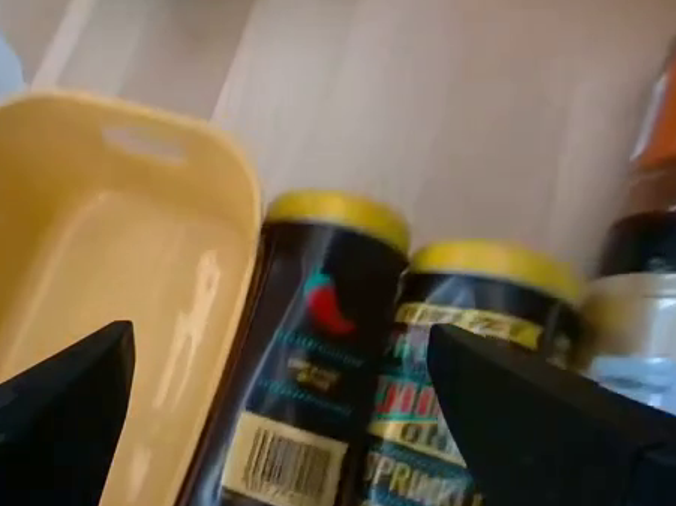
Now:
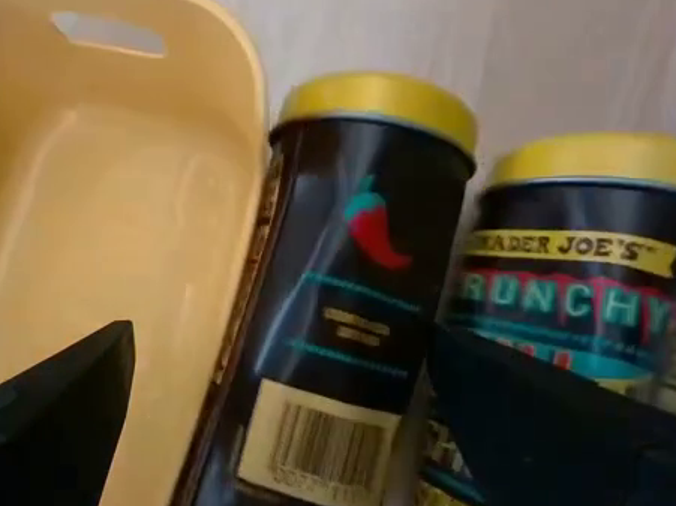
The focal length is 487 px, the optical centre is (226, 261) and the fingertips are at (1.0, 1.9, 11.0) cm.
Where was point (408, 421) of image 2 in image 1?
[353, 449]
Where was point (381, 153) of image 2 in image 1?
[334, 248]
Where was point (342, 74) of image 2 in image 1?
[313, 190]
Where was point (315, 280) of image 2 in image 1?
[284, 338]
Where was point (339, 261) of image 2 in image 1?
[302, 324]
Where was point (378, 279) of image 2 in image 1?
[330, 339]
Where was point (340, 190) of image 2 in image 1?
[303, 273]
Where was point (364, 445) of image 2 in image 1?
[316, 465]
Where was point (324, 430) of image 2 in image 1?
[286, 451]
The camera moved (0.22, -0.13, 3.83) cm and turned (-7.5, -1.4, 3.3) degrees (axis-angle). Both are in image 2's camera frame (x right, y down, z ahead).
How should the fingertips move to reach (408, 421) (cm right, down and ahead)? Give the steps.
Same point in image 1: (353, 449)
Lens distortion: small
Corrected for the turn = (353, 449) rotated by (7.5, 1.4, -3.3) degrees = (369, 372)
Shift in y = 372 - 421 = -49 px
Pixels from centre = 372 - 261 = 111 px
Depth = (focal length * move down - pixels from centre * move ahead) / shift = (487 * (-0.13) - 111 * 3.83) / (-49) = (-63.31 - 425.13) / (-49) = -488.44 / (-49) = 10.0 cm
Right of the camera = (x - centre x) * depth / focal length = (408 - 226) * 10.0 / 487 = 3.7 cm
Down from the camera = (y - centre y) * depth / focal length = (421 - 261) * 10.0 / 487 = 3.3 cm
Offset = (right, down, depth) - fingertips = (3.7, 3.3, 10.0) - (1.0, 1.9, 11.0) = (2.7, 1.4, -1.0) cm
Between the fingers? maybe
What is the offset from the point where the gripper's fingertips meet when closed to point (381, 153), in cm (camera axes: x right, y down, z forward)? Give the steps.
Same point in image 1: (334, 248)
Lens distortion: small
Corrected for the turn = (334, 248) rotated by (7.5, 1.4, -3.3) degrees = (345, 177)
Shift in x = 345 - 381 = -36 px
Pixels from centre = 345 - 226 = 119 px
Depth = (focal length * move right - pixels from centre * move ahead) / shift = (487 * 0.22 - 119 * 3.83) / (-36) = (107.14 - 455.77) / (-36) = -348.63 / (-36) = 9.7 cm
Right of the camera = (x - centre x) * depth / focal length = (381 - 226) * 9.7 / 487 = 3.1 cm
Down from the camera = (y - centre y) * depth / focal length = (153 - 261) * 9.7 / 487 = -2.2 cm
Offset = (right, down, depth) - fingertips = (3.1, -2.2, 9.7) - (1.0, 1.9, 11.0) = (2.1, -4.1, -1.3) cm
Between the fingers? no
